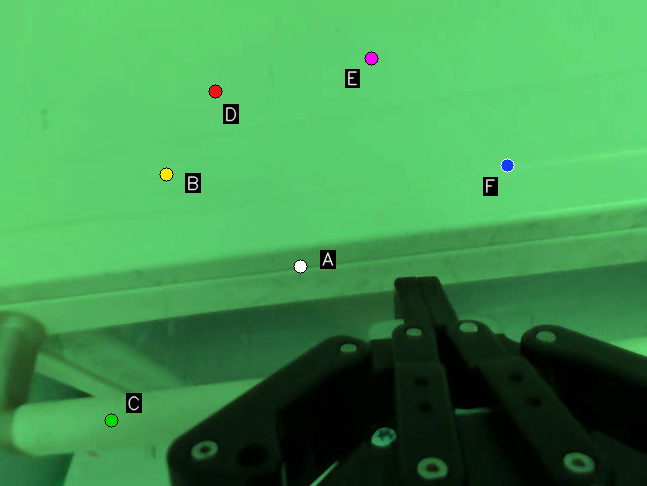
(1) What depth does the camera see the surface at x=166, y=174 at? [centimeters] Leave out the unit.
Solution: 23.1
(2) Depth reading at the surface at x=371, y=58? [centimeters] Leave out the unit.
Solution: 24.4
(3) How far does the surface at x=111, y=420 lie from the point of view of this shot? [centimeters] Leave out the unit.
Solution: 21.3
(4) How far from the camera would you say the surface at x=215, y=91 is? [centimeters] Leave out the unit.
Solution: 24.6
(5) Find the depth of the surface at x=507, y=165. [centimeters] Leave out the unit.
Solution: 21.7
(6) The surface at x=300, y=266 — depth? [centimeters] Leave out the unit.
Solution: 22.5
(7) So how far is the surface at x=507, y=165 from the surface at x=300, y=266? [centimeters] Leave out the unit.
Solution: 8.2
